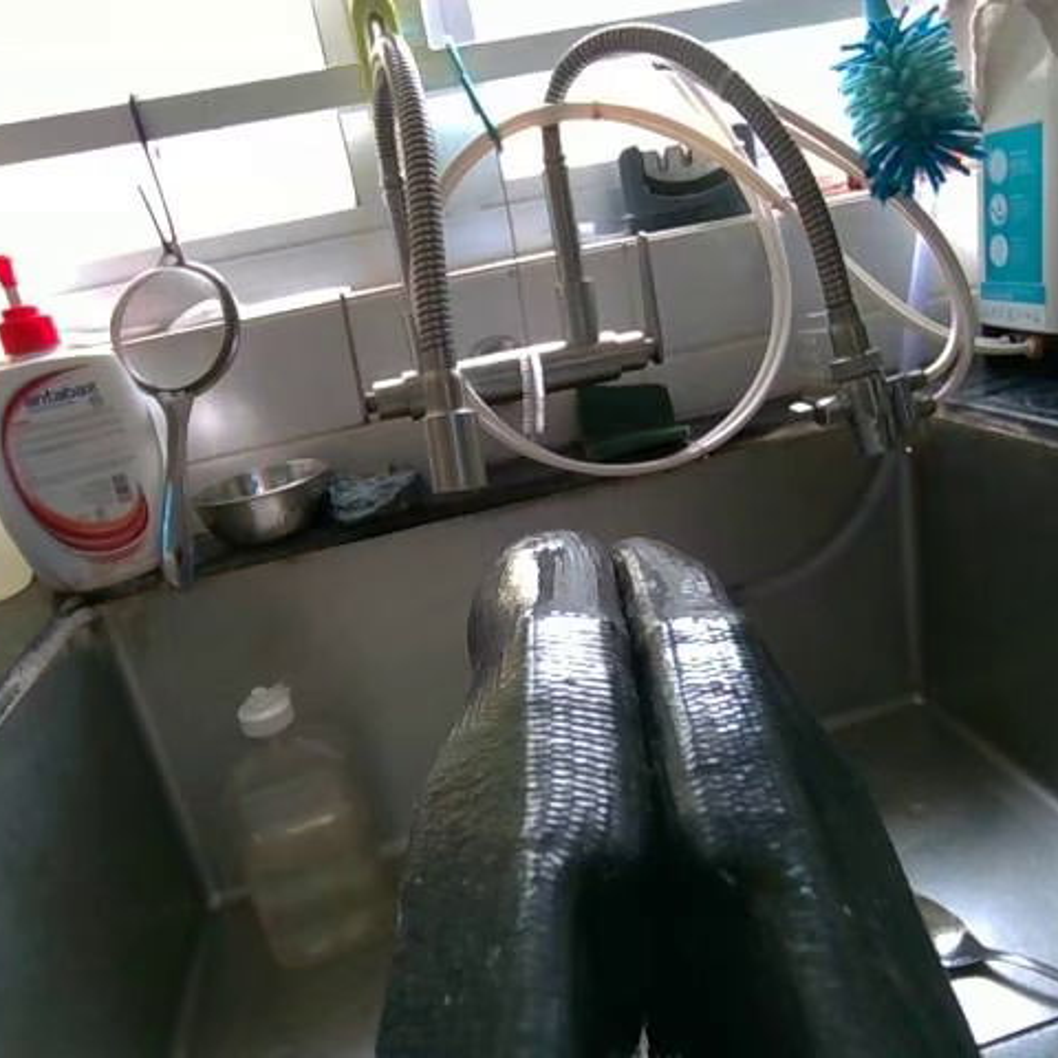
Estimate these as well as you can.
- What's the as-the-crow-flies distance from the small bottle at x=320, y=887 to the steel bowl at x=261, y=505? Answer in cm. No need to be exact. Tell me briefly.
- My estimate is 23 centimetres.
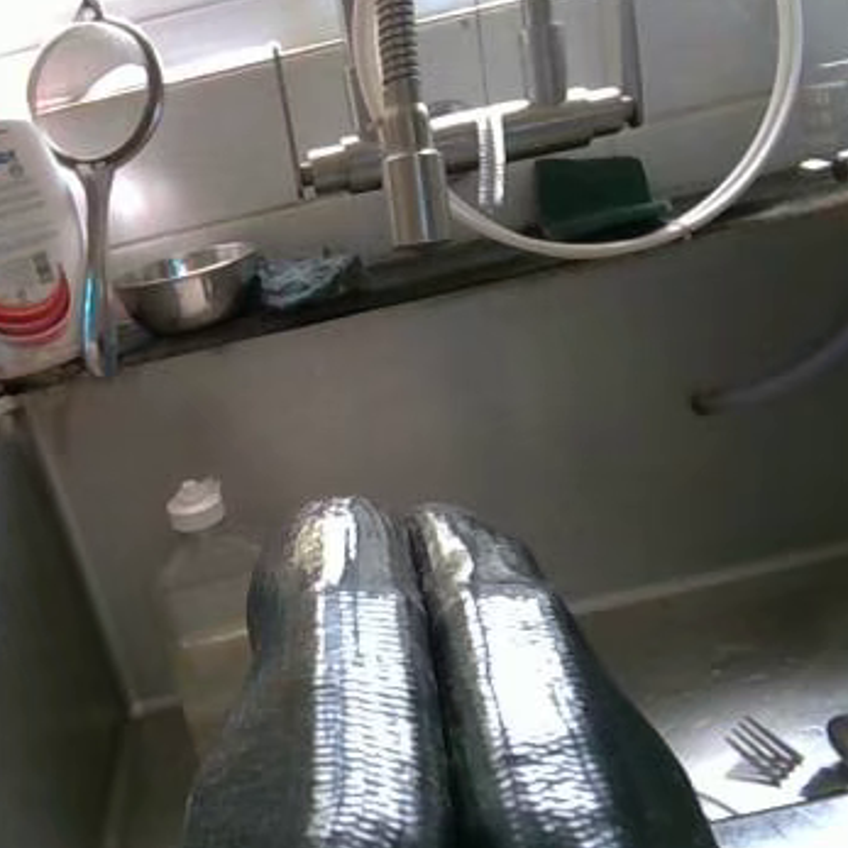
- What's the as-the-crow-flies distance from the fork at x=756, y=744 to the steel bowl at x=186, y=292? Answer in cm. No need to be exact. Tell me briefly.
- My estimate is 38 centimetres.
